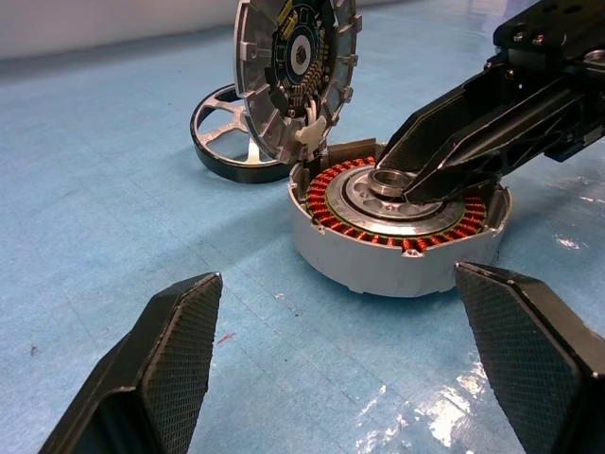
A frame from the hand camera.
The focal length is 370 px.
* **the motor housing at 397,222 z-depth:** 14.7 centimetres.
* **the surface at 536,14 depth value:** 15.7 centimetres.
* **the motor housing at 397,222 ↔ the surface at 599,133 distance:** 10.0 centimetres.
